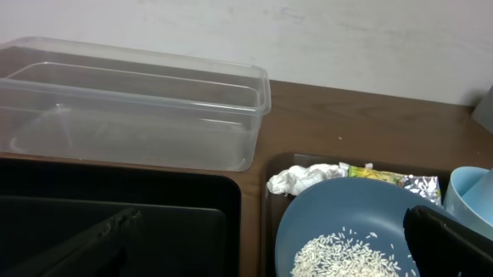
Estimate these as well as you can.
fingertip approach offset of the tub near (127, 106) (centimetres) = 19.8
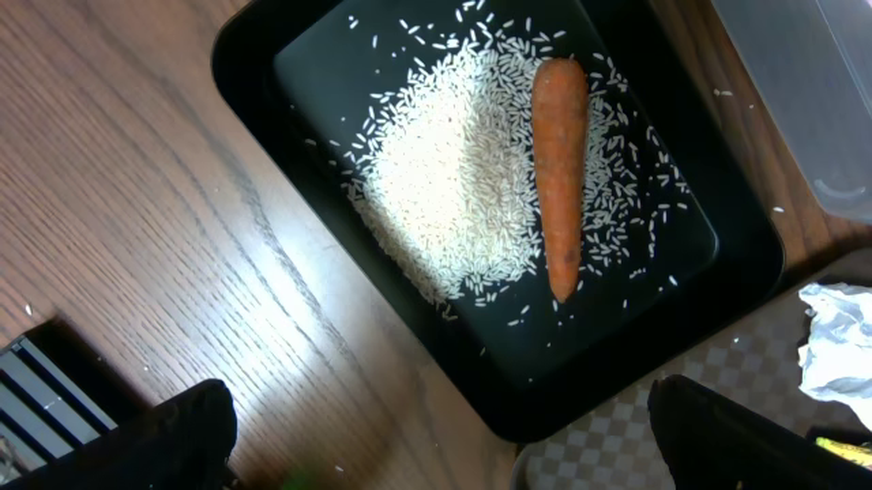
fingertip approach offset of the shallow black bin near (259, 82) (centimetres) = 17.8
